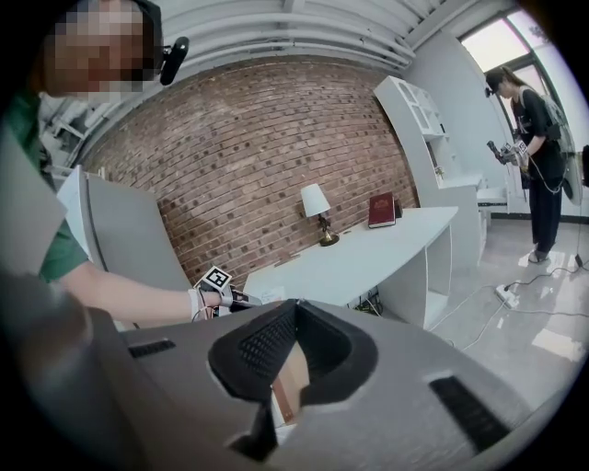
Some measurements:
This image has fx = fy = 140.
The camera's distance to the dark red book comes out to 75.9 cm.
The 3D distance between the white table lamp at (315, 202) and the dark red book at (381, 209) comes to 40.7 cm.
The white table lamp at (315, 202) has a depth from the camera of 78.5 cm.
